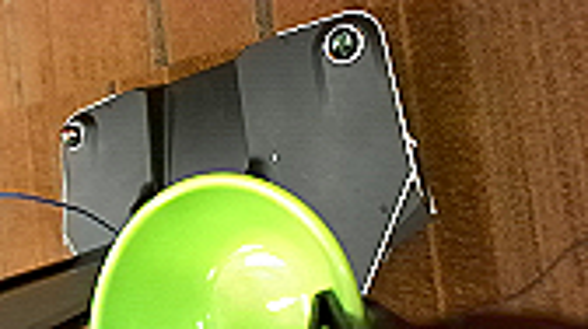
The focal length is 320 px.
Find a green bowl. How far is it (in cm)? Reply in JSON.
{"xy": [229, 264], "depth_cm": 17.3}
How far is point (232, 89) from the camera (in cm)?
53.0
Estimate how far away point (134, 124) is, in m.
0.575
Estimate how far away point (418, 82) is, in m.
0.662
